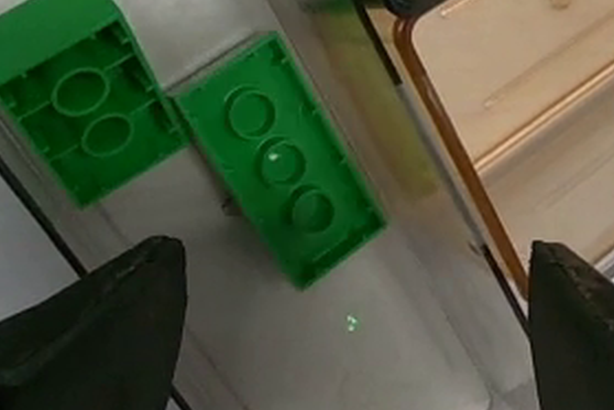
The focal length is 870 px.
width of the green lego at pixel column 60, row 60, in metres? That'd be about 0.031m.
